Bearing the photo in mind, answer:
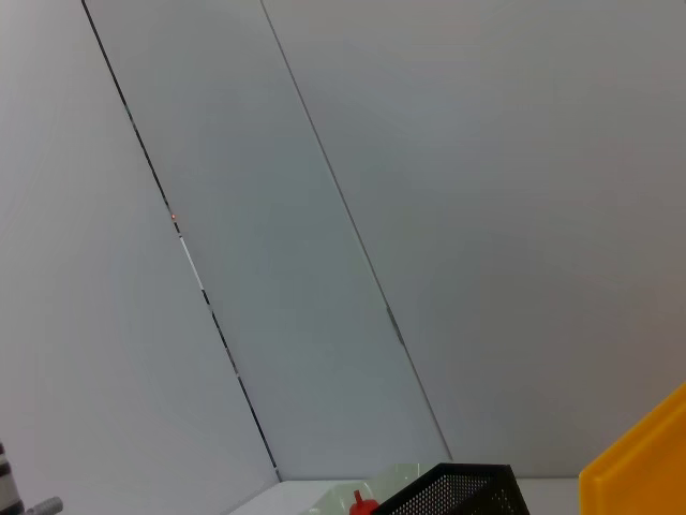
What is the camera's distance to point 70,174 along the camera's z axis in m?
0.972

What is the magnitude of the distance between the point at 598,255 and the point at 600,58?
6.22 inches

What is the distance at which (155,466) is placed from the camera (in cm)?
94.2

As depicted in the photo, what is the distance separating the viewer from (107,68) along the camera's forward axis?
1051 mm

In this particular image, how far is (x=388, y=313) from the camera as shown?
75.1 cm

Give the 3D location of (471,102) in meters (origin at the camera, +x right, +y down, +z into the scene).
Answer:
(0.110, -0.142, 0.592)

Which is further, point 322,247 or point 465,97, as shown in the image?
point 322,247

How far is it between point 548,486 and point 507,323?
0.161 metres

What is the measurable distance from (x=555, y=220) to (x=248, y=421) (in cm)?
65.5

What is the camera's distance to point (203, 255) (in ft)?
3.357

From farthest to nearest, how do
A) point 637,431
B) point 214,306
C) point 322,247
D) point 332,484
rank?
point 214,306 > point 332,484 > point 322,247 > point 637,431

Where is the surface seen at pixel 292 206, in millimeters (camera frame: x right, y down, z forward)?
(-74, -67, 824)

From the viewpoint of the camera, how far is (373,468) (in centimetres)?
85.7

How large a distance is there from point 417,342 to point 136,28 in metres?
0.633

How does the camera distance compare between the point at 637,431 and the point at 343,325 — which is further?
the point at 343,325

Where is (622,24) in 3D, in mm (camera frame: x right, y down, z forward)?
(200, -172, 481)

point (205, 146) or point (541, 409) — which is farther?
point (205, 146)

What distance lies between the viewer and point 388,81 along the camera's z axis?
65.3 cm

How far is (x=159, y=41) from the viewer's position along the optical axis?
936 mm

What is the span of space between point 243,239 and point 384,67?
369 mm

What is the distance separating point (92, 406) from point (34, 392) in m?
0.078

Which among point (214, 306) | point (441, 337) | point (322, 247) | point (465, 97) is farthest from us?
point (214, 306)

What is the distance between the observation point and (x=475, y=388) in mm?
687
